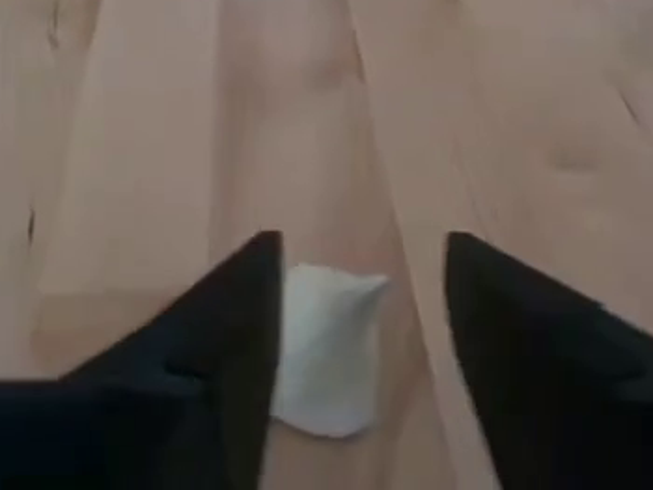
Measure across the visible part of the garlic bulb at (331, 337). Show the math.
Real size ~ 4.1 cm
Edge pixels: (321, 437), (338, 268)
Size in the image = sqrt((338 - 321)**2 + (437 - 268)**2) = 170 px
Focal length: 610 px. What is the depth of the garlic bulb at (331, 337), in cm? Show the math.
Distance from the camera = focal length * real size / size in the image = 610 * 4.1 / 170 = 14.7 cm
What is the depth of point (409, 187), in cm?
17.8
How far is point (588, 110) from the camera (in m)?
0.208
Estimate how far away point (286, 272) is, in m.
0.155
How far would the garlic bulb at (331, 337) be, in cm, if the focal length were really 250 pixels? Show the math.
Distance from the camera = focal length * real size / size in the image = 250 * 4.1 / 170 = 6.0 cm
